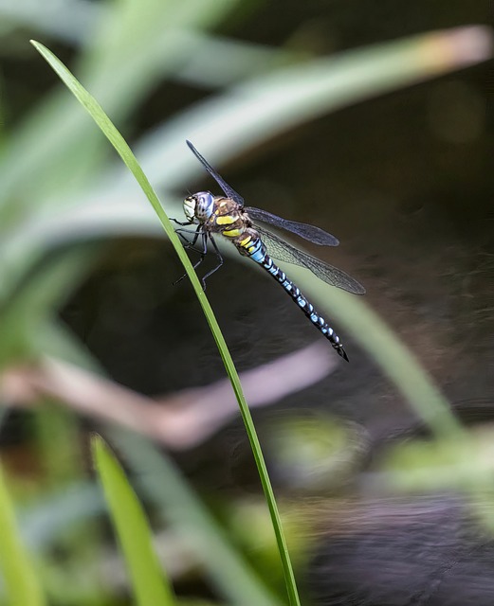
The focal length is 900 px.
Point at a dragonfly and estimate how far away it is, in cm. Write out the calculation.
Position in the image: (261, 243)
Endpoints: (192, 194), (363, 293)
Size in the image = √((363 − 192)² + (293 − 194)²) = 198 px
Actual size ≈ 5.6 cm
Distance = focal length × actual size / size in the image = 900 × 5.6 / 198 = 25.5 cm
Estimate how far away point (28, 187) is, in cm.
27.1
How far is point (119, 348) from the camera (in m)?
0.32
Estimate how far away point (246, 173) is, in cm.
33.4
